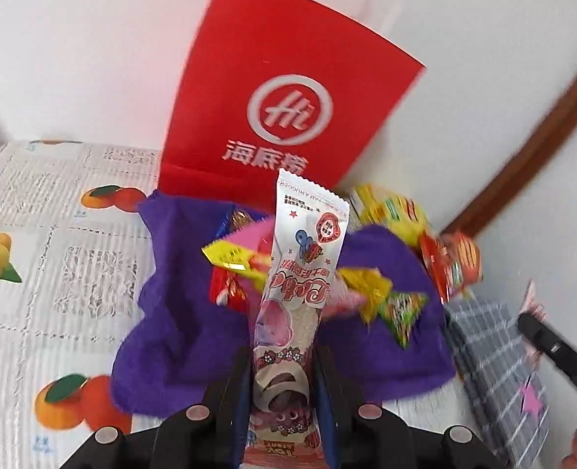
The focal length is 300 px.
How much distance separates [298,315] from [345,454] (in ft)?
0.181

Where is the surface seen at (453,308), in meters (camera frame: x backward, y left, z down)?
(-0.413, -0.261, 0.108)

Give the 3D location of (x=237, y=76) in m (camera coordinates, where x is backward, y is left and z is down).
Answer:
(-0.254, 0.046, -0.150)

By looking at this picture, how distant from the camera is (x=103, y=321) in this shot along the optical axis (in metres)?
0.215

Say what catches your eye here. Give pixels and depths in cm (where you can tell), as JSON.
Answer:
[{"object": "fruit-print tablecloth", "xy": [16, 211]}, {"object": "purple cloth", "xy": [184, 330]}, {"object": "long white-and-pink snack packet", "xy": [297, 300], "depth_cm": 10.8}, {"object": "red paper bag", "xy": [287, 99], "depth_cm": 28.4}]

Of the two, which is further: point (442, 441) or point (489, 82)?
point (489, 82)

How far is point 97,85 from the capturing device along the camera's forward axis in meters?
0.309

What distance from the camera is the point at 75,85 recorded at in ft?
0.967

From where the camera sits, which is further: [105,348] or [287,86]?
[287,86]

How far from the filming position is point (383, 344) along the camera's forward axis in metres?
0.331

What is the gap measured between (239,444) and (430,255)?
19.32 inches

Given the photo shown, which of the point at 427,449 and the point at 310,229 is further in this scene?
the point at 310,229

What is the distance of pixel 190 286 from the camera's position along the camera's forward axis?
0.899ft

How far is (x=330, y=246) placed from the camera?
4.60 inches

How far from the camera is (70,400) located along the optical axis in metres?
0.157

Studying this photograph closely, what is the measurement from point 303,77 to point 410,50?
0.761ft

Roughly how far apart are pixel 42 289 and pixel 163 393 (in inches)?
6.19

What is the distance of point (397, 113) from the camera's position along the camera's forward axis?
1.492 ft
